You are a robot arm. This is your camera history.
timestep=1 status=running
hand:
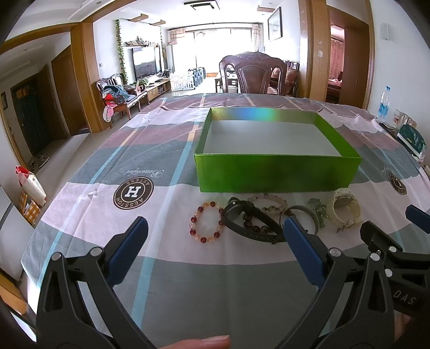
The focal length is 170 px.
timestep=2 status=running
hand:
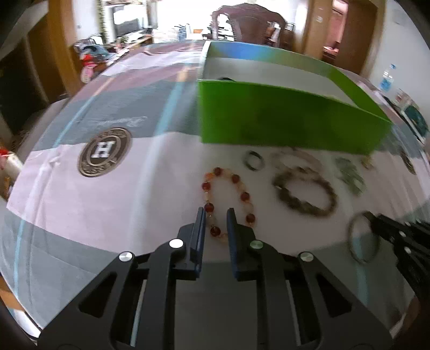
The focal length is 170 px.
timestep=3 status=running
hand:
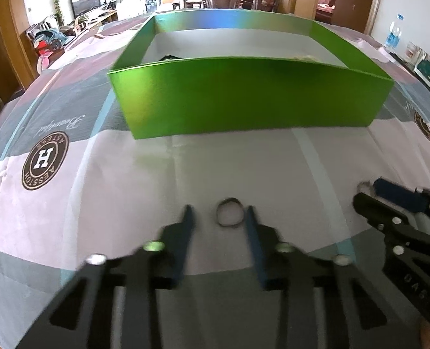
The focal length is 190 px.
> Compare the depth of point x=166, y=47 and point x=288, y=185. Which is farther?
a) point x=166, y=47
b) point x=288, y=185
a
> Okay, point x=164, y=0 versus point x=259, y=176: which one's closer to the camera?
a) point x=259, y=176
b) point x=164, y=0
a
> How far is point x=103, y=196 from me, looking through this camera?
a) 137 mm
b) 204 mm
a
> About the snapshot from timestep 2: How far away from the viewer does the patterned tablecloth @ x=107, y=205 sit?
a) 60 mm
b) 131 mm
b
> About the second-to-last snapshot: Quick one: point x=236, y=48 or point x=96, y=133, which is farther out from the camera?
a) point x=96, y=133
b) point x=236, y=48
b
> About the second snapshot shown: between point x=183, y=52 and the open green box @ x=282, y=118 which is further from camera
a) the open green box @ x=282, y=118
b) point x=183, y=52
b
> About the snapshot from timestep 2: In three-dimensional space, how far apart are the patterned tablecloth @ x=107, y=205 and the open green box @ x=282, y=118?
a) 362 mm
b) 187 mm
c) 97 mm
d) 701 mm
b
